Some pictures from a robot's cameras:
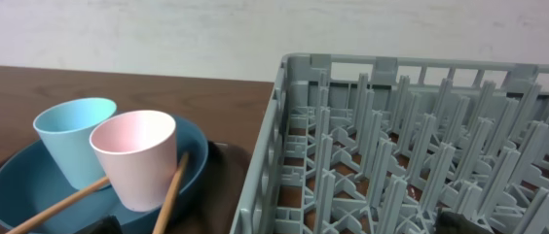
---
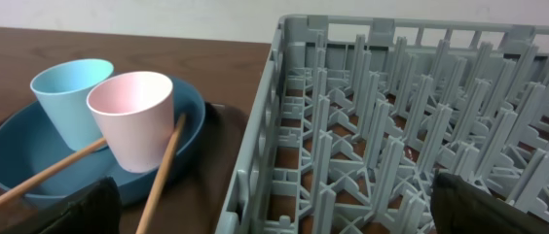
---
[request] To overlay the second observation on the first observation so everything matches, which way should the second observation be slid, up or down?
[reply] down
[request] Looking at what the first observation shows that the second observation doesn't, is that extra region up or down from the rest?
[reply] up
